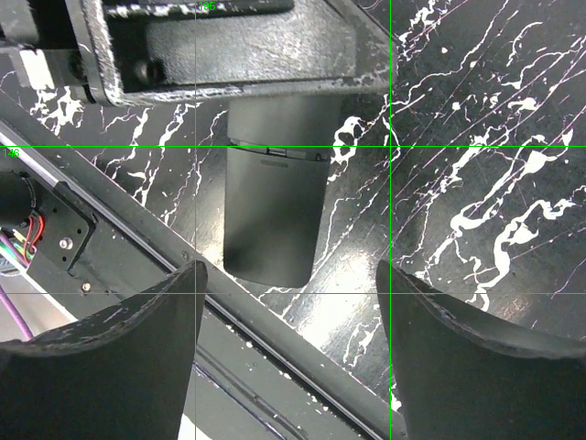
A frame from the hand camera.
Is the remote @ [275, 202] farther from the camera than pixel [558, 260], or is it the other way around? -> pixel [558, 260]
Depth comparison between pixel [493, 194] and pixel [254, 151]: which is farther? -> pixel [493, 194]
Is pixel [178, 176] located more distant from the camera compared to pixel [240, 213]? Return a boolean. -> true
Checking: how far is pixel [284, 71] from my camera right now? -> 10.4 centimeters
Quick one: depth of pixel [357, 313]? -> 34.5 centimeters
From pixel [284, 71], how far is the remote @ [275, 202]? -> 4.6 centimeters
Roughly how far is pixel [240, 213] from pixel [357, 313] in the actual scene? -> 24.1 centimeters
